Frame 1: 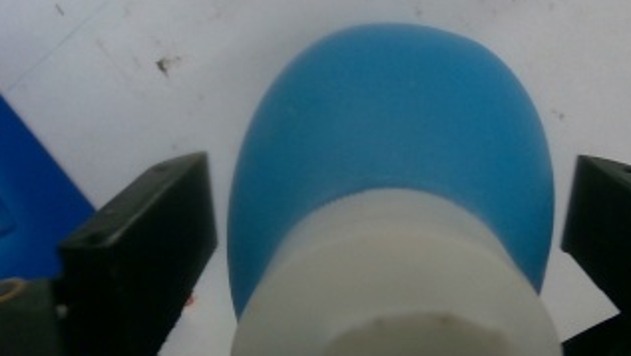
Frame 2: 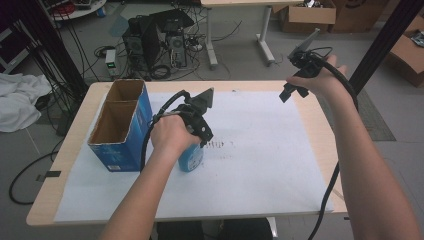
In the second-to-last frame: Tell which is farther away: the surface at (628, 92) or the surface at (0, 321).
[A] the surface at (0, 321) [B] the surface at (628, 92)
B

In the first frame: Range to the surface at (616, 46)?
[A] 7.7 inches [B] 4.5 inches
A

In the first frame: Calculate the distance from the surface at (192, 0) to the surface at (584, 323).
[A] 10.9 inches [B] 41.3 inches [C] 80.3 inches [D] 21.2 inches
A

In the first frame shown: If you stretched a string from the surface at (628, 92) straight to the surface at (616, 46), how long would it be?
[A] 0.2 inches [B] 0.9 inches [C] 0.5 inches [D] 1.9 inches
B

